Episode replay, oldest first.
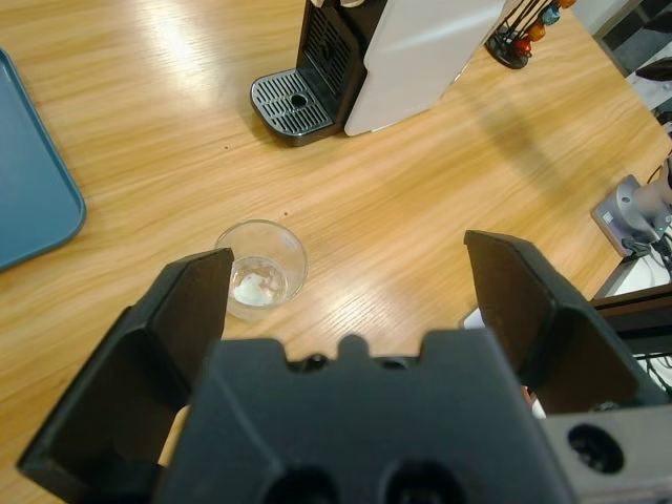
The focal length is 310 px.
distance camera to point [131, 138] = 0.315 m
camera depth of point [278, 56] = 0.408 m
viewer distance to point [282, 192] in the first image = 0.354 m
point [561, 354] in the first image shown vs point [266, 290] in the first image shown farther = Point [266, 290] in the first image shown
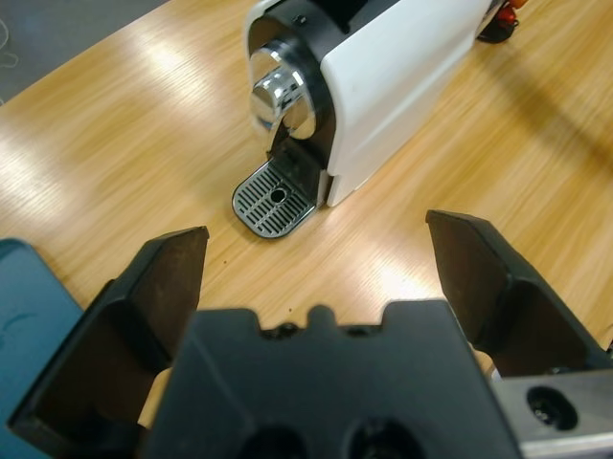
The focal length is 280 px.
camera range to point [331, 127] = 0.209 m
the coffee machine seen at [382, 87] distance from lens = 0.203 m
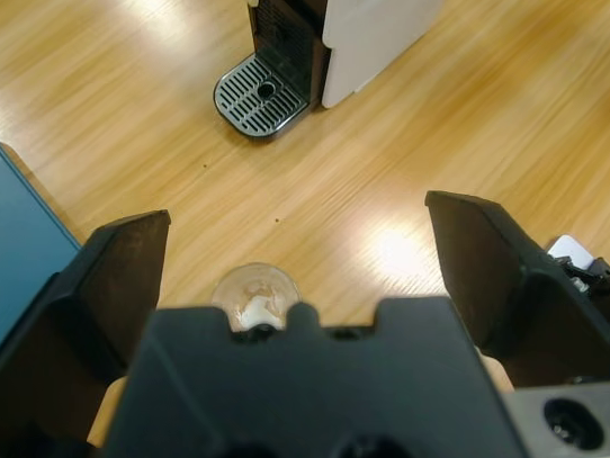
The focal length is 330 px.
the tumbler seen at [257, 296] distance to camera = 0.328 m
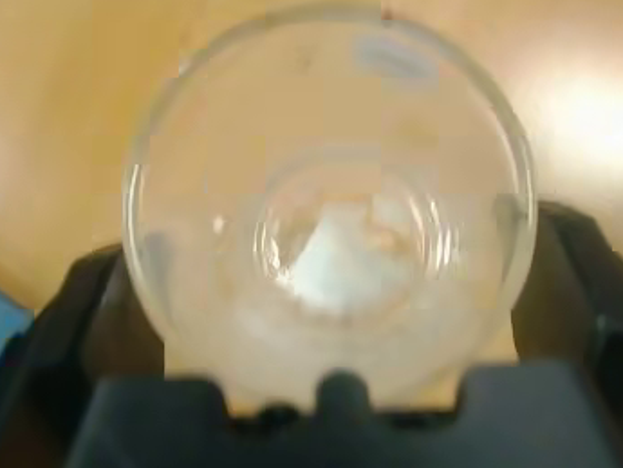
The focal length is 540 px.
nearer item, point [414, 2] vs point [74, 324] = Point [74, 324]
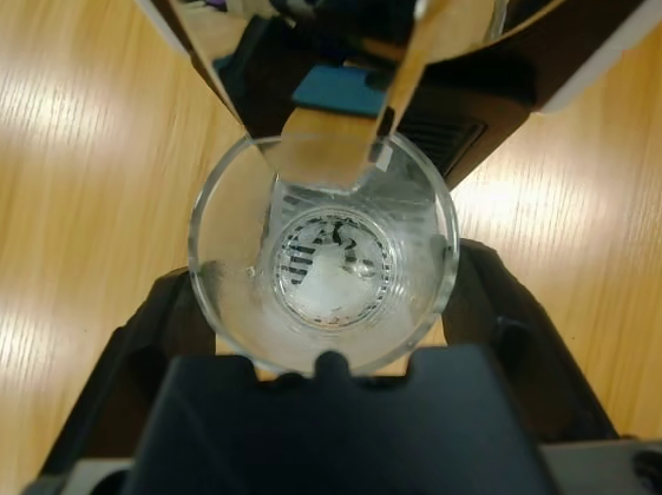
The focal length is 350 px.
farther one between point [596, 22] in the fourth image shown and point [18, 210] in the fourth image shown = Point [18, 210] in the fourth image shown
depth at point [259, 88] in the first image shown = 0.354 m
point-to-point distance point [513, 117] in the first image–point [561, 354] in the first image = 0.596 m
